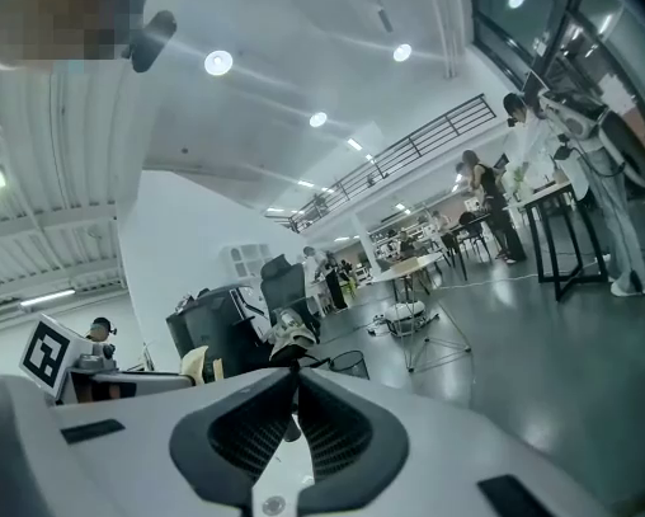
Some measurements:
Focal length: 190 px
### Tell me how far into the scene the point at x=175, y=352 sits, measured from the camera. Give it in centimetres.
153.7 centimetres

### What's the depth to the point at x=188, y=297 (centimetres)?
169.4 centimetres

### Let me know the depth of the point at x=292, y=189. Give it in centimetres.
808.5 centimetres

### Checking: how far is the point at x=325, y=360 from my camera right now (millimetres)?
1759 millimetres

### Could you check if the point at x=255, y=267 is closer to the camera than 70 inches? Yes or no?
no

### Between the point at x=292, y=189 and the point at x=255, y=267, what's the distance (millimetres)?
5464 millimetres

